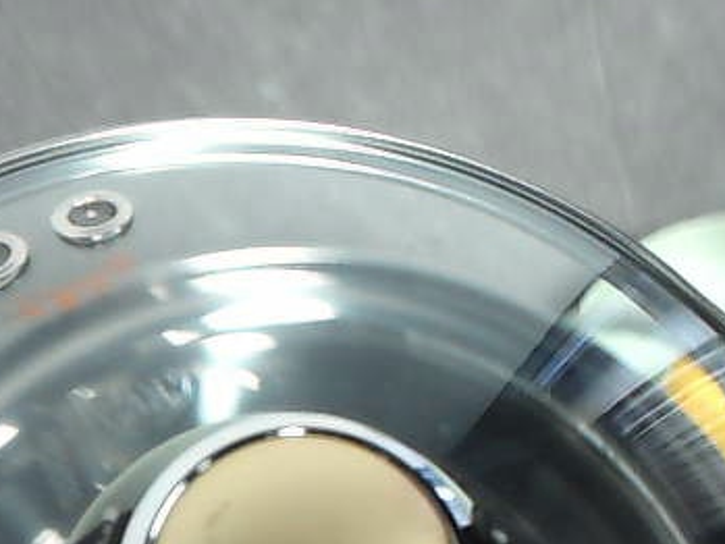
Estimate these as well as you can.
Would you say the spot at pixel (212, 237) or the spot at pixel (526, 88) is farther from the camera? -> Looks like the spot at pixel (526, 88).
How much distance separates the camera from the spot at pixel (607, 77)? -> That's 52.4 cm.
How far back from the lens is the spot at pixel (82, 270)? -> The depth is 18.6 cm.
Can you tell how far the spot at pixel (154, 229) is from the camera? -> Roughly 19.2 cm.
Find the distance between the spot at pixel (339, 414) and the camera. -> It's roughly 18.5 cm from the lens.
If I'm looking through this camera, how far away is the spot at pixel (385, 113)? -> I'd estimate 49.7 cm.
